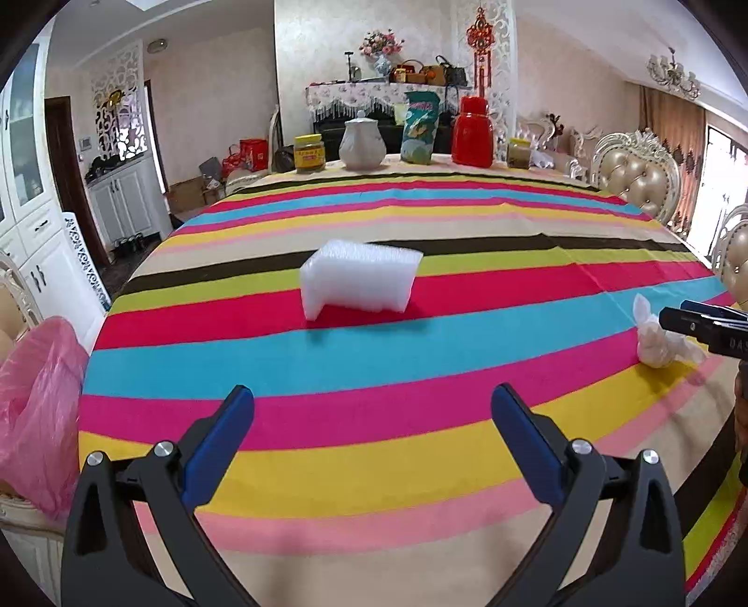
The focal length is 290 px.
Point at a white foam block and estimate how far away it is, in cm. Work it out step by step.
Location: (360, 282)
Endpoints: (299, 282), (417, 271)
Apparent span = √((417 − 299)² + (282 − 271)²) = 119 px
Actual span ≈ 9.5 cm
Distance = focal length × actual span / apparent span = 290 × 9.5 / 119 = 23.2 cm
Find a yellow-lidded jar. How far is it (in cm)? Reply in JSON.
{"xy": [308, 153], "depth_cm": 70.1}
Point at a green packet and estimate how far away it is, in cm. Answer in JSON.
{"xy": [420, 128], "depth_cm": 71.6}
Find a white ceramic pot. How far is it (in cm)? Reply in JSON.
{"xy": [362, 142], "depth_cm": 66.1}
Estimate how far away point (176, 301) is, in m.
0.280
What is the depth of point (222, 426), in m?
0.084
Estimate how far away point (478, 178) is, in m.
0.650
